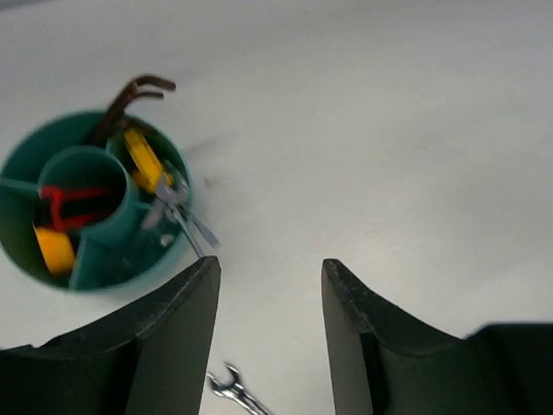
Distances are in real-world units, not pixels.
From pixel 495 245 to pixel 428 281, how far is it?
0.315 ft

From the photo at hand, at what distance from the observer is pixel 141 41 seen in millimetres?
454

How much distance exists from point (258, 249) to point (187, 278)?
0.30 metres

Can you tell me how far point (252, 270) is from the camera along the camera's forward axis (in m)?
0.41

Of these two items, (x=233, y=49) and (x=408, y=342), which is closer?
(x=408, y=342)

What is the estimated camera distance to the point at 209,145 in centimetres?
43.5

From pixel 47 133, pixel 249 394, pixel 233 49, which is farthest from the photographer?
pixel 233 49

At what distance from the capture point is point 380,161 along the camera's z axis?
459 mm

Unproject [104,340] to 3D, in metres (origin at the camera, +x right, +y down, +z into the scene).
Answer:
(-0.031, 0.024, 0.072)

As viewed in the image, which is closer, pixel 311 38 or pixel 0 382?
pixel 0 382

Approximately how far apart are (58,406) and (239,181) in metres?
0.38

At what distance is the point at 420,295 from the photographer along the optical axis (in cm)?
42.7

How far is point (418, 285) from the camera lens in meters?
0.43

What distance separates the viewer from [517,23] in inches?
21.17

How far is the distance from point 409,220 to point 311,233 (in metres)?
0.11

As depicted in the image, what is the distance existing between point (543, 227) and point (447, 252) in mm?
132

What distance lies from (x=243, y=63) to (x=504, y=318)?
40.9 cm

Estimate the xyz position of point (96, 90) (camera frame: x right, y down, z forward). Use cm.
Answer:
(-19.2, -12.5, 43.3)

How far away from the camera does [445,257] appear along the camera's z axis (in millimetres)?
441

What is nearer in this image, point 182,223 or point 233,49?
point 182,223

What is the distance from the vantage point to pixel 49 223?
1.025 feet

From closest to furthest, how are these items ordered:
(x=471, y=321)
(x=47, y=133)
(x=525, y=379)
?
(x=525, y=379)
(x=47, y=133)
(x=471, y=321)

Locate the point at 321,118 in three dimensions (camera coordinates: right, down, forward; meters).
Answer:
(0.052, -0.101, 0.461)
